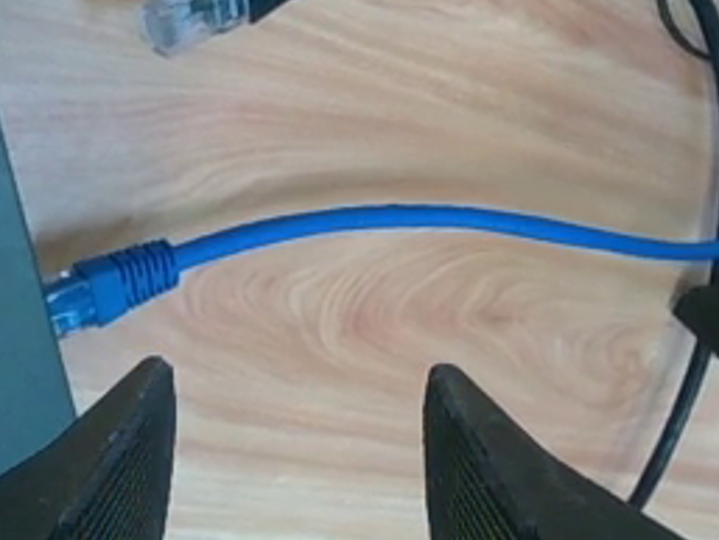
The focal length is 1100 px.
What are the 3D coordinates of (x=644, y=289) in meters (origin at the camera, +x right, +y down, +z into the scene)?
(0.097, 0.007, 0.380)

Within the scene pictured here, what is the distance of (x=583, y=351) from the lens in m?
0.371

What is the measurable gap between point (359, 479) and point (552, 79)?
131 millimetres

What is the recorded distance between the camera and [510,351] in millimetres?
349

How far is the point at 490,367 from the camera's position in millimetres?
346

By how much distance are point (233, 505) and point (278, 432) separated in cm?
2.3

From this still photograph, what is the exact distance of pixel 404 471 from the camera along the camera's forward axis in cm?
33.8

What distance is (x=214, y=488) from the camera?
294 mm

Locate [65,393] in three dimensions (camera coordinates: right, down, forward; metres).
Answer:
(-0.062, 0.026, 0.228)

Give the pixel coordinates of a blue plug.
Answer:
(104, 289)

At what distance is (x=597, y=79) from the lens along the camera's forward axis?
330 millimetres

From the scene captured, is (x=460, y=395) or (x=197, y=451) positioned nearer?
(x=460, y=395)

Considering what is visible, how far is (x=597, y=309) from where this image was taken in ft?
1.206

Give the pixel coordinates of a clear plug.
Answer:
(186, 6)

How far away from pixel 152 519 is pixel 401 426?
8.15 inches

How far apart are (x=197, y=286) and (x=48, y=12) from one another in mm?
78

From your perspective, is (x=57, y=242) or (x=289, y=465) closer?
(x=57, y=242)

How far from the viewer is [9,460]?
0.737 feet

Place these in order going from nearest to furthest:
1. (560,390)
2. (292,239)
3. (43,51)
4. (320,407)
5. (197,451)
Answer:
(43,51)
(292,239)
(197,451)
(320,407)
(560,390)
